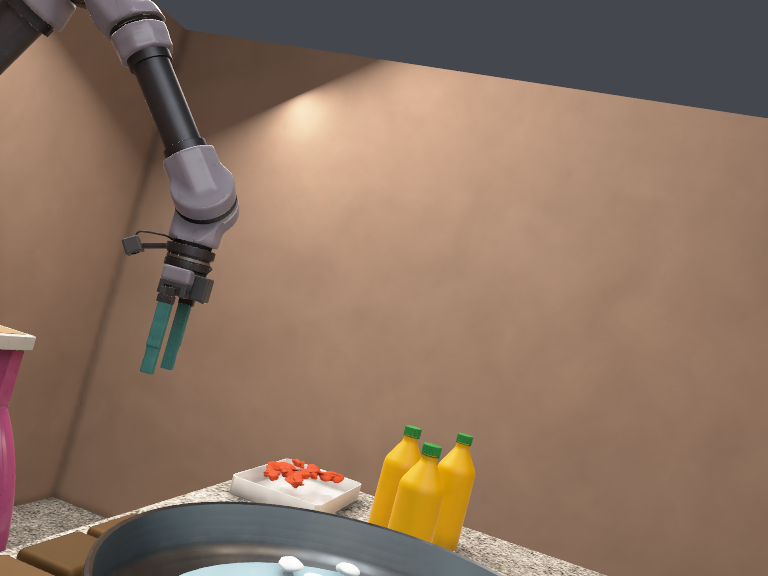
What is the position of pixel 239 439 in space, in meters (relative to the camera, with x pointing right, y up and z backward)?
(-0.631, -0.662, -3.072)

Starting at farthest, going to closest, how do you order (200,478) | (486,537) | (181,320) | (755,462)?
(200,478) > (755,462) > (486,537) > (181,320)

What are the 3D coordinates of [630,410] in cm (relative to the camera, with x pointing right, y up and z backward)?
(93.6, -46.5, -267.1)

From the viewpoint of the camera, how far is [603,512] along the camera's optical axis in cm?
265.5

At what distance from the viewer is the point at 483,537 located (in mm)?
1860

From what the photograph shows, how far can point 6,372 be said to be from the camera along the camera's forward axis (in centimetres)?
121.8

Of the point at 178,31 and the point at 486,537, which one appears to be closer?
the point at 486,537

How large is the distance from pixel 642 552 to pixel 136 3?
8.188 ft

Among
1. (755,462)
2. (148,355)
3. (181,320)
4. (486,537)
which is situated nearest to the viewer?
(148,355)

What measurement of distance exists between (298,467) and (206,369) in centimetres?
132.3

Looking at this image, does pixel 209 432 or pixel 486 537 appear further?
pixel 209 432

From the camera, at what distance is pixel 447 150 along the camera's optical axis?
2979mm

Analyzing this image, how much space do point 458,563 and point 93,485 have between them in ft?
8.544

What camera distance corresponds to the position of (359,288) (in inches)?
118.49

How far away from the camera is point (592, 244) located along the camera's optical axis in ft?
9.118

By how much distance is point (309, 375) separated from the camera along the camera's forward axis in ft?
9.917

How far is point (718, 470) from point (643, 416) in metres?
0.315

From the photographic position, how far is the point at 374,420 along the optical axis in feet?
9.598

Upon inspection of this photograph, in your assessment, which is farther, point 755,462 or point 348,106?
point 348,106

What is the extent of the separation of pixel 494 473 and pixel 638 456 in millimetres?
546

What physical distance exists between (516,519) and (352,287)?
3.764ft

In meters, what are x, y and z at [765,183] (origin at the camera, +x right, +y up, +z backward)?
(1.432, 0.392, -2.641)

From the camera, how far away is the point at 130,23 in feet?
3.187
